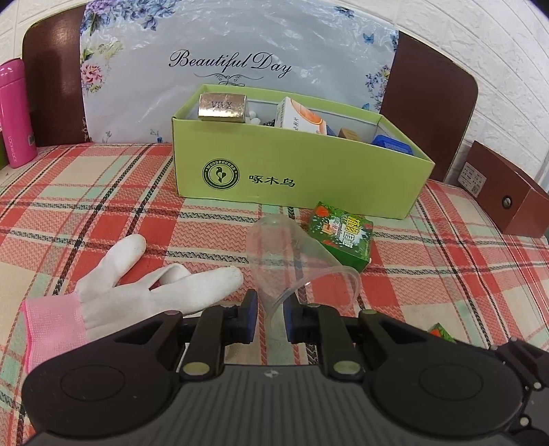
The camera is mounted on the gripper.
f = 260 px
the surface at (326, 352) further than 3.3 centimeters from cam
yes

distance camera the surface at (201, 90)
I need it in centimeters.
29.4 centimeters

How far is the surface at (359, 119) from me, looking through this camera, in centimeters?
35.3 centimeters

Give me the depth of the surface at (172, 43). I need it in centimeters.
26.3 centimeters

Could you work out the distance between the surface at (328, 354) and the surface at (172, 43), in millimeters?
389 millimeters

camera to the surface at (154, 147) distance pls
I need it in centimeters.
34.0 centimeters

